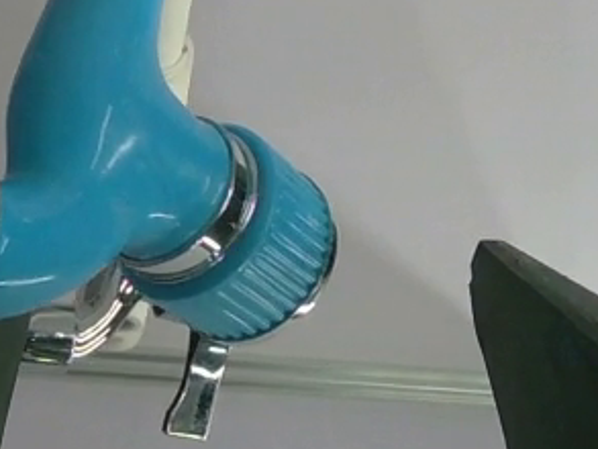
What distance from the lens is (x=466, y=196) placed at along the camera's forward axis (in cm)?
78.2

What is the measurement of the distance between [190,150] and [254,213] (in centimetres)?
1.7

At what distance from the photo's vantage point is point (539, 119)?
73.0 cm

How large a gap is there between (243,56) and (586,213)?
39.5 cm

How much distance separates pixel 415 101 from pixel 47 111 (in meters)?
0.609

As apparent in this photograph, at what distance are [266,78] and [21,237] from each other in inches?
22.73

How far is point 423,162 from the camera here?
29.44 inches

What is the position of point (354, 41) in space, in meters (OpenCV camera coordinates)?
(0.045, -0.152, 0.652)

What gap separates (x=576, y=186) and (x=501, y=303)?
0.704 m

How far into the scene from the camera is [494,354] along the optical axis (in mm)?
137

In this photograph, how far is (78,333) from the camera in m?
0.255

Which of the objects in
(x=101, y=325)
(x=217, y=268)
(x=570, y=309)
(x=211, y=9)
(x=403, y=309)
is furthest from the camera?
(x=403, y=309)

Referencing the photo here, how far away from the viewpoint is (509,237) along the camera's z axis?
82.7 cm

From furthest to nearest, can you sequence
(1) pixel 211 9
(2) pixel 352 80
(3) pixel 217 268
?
(2) pixel 352 80 > (1) pixel 211 9 > (3) pixel 217 268

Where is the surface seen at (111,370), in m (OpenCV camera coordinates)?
(-0.198, 0.152, 0.850)

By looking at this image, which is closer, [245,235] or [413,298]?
[245,235]

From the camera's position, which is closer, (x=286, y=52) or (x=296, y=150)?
(x=286, y=52)

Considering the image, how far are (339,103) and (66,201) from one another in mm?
594

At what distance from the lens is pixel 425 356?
0.938 m

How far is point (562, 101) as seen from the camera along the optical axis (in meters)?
0.721

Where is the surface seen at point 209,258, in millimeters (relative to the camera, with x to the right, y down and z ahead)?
(-15, 6, 138)

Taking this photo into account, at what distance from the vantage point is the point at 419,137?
0.727 m

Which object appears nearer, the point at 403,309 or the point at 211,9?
the point at 211,9
